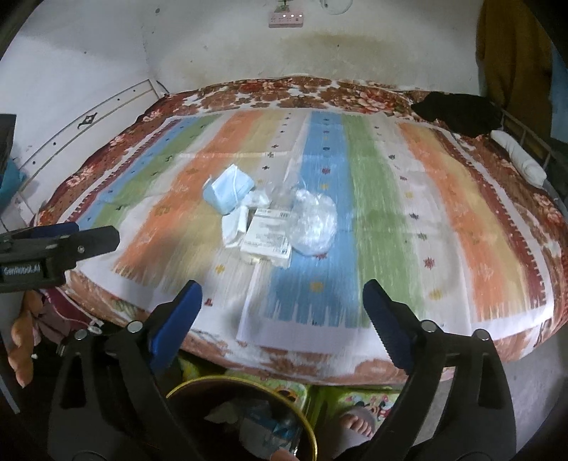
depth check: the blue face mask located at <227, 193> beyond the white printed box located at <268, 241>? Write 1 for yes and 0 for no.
1
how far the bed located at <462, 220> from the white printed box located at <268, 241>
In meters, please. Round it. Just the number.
0.41
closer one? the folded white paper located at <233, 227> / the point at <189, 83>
folded white paper located at <233, 227>
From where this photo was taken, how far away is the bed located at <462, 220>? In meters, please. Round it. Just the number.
0.35
